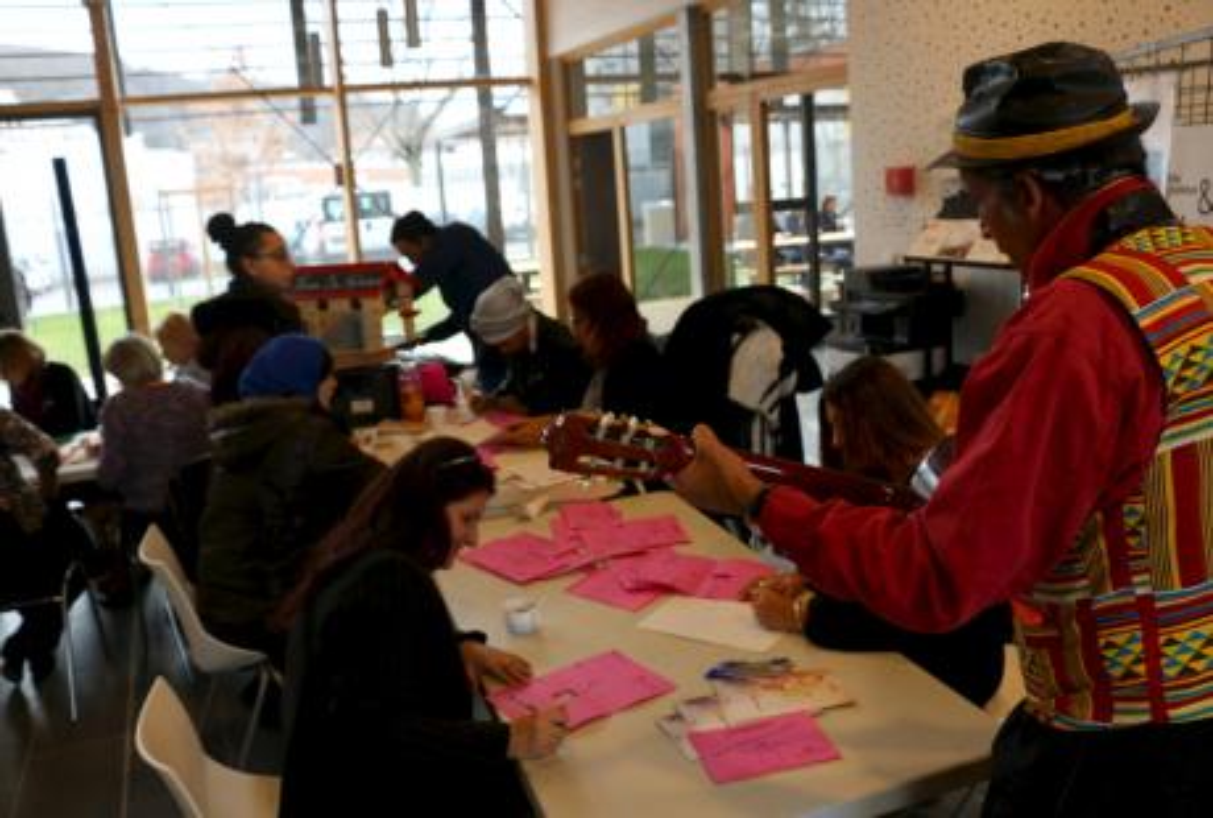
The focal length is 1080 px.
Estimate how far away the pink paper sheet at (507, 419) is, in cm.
416.0
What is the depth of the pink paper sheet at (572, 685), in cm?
188.5
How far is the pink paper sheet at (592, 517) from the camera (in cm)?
284.7
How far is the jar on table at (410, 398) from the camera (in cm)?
431.2
